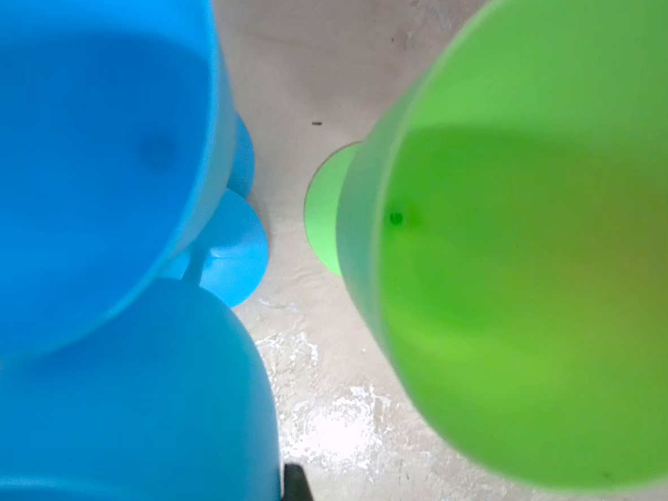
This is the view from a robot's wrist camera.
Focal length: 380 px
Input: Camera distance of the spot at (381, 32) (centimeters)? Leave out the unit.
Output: 22.2
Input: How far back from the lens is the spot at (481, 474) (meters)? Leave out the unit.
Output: 0.266
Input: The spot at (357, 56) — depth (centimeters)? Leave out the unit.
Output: 22.2
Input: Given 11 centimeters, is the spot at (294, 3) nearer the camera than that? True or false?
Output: False.
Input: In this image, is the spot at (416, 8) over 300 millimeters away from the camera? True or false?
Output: False.
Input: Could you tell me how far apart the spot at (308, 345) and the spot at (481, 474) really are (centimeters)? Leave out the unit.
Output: 14.7
